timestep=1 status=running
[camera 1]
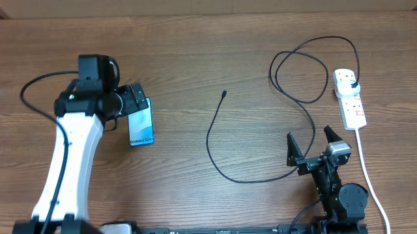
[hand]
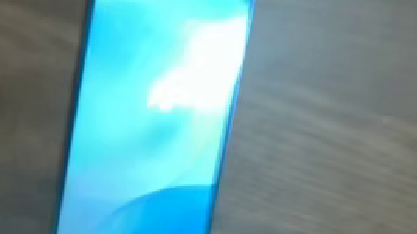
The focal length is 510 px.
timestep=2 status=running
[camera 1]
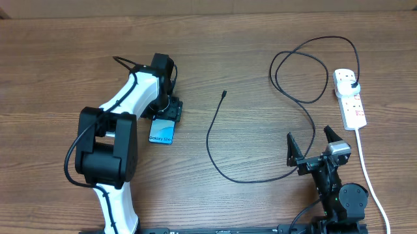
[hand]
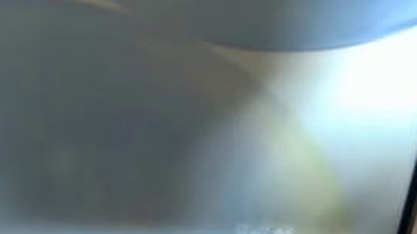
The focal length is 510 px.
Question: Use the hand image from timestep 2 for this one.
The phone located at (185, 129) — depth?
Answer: 71 millimeters

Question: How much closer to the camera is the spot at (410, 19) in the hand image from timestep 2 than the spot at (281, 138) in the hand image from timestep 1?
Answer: 202 millimeters

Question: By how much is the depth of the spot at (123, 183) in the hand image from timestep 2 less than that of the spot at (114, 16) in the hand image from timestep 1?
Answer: 161 millimeters

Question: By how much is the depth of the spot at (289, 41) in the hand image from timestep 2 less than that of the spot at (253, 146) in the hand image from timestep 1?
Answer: 199 millimeters

